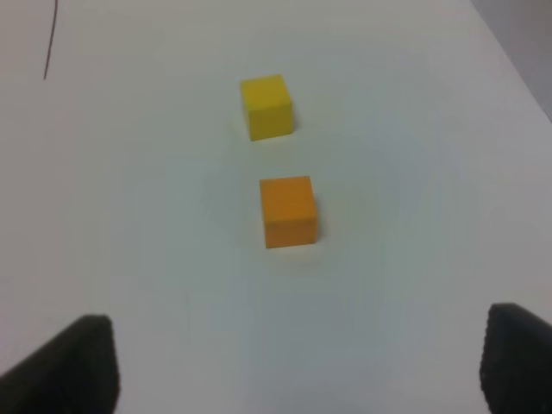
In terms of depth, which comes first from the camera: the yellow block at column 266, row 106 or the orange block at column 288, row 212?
The orange block
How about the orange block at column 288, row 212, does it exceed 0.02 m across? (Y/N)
Y
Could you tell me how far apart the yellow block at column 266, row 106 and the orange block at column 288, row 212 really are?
0.117 m
